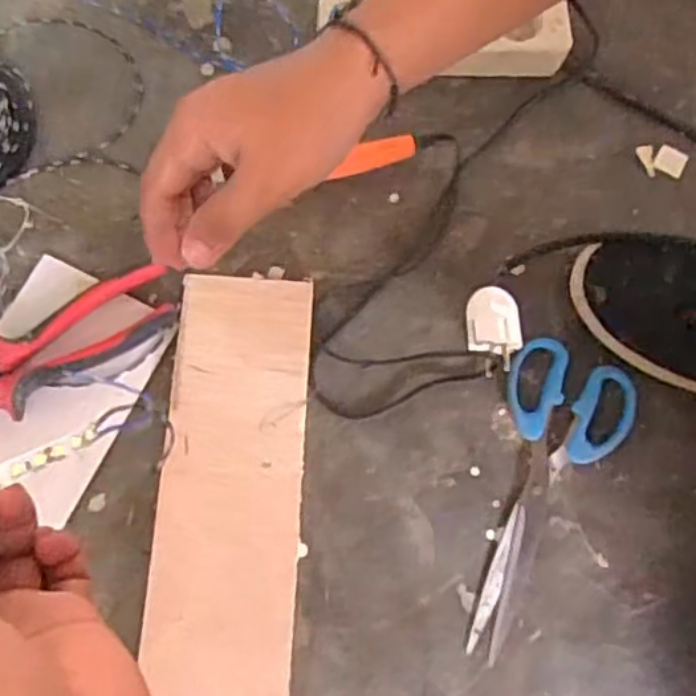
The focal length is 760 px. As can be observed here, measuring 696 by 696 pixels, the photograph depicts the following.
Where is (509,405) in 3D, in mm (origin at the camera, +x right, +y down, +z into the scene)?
(111, 35, 568)

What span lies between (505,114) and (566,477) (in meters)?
0.276

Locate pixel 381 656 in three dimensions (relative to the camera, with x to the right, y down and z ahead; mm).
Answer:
(17, 187, 534)

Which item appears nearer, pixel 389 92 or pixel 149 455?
pixel 389 92

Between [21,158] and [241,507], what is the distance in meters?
0.315

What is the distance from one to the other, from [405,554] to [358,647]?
0.062 meters

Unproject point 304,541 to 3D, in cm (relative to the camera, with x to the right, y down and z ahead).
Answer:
(-3.2, 12.3, 54.1)

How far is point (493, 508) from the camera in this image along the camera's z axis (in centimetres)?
55.7

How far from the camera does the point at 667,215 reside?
0.619 meters

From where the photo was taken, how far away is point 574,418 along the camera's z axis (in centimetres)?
56.6

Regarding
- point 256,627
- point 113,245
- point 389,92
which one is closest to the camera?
point 389,92

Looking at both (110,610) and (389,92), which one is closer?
(389,92)

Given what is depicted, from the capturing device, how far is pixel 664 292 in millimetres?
558

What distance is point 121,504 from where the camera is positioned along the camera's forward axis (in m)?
0.534

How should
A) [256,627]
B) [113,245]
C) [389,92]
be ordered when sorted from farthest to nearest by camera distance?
1. [113,245]
2. [256,627]
3. [389,92]

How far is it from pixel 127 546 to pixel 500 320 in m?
0.295

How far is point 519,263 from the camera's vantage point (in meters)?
0.586

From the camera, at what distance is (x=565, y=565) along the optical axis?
55.4cm

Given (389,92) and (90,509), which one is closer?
(389,92)

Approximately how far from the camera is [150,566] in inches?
20.11

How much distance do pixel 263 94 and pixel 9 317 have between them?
30.6 cm

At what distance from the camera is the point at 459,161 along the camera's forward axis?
59.9 centimetres

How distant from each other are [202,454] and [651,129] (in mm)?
436
